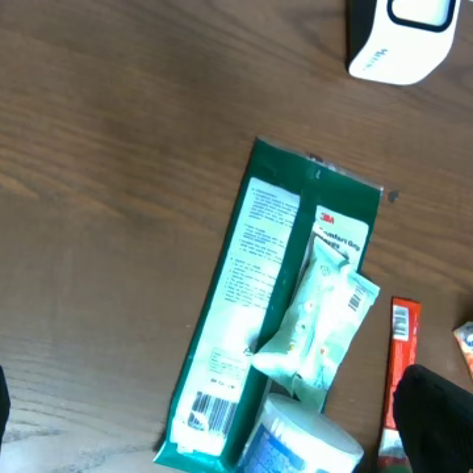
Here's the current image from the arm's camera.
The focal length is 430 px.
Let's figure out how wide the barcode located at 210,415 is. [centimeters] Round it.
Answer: About 3 cm, judging by the image.
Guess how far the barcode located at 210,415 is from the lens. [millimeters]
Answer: Roughly 359 mm from the viewpoint.
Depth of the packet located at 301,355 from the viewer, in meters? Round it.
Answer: Close to 0.35 m.
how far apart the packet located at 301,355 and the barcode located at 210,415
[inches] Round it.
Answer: I get 4 in.
